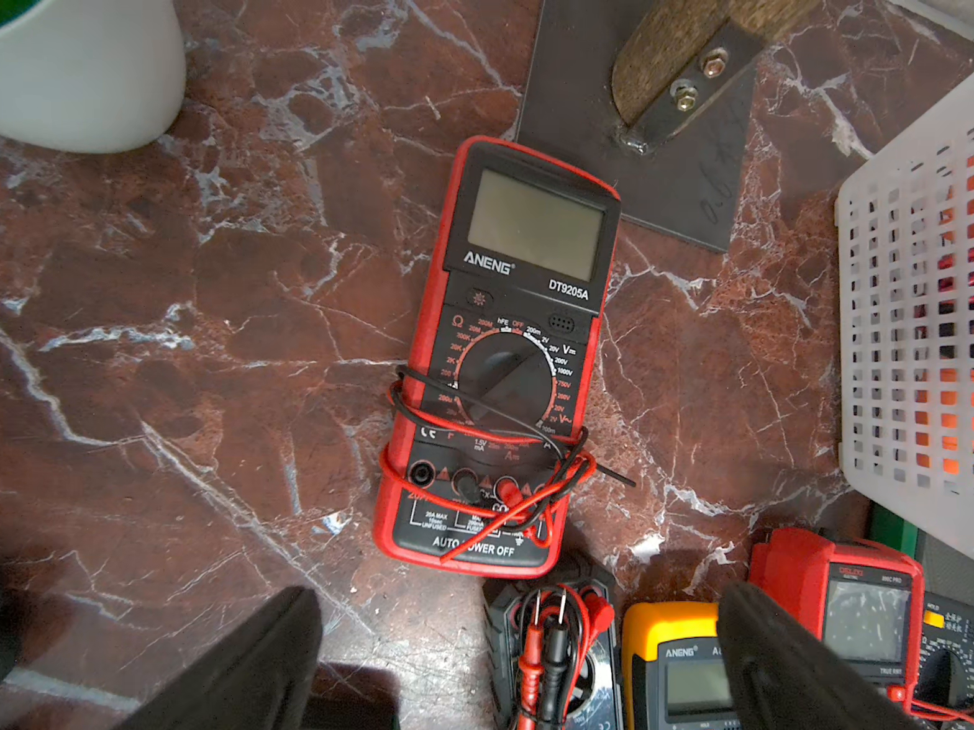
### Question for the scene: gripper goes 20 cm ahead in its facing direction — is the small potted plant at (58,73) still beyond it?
no

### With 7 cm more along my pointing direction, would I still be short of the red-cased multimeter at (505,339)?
yes

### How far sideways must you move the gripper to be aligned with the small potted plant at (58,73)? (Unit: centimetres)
13.8 cm left

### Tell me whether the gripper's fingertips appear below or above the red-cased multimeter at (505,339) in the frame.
below

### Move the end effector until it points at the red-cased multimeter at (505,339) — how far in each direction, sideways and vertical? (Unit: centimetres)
0.5 cm left / 1.3 cm up

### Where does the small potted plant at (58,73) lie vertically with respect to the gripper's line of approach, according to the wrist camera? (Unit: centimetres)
10.6 cm up

